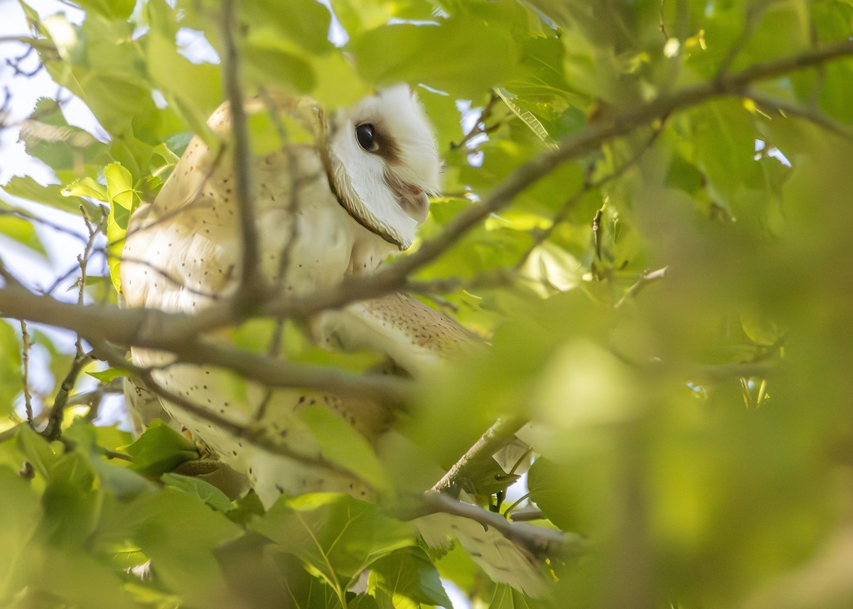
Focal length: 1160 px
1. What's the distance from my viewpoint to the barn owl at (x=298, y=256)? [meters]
0.644
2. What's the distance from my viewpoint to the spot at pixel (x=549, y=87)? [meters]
0.564
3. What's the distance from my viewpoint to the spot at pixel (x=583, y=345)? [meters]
0.348
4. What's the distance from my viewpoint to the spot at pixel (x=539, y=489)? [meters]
0.572
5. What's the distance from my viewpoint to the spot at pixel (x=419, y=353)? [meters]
0.659
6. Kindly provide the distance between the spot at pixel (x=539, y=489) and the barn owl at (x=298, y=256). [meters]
0.187
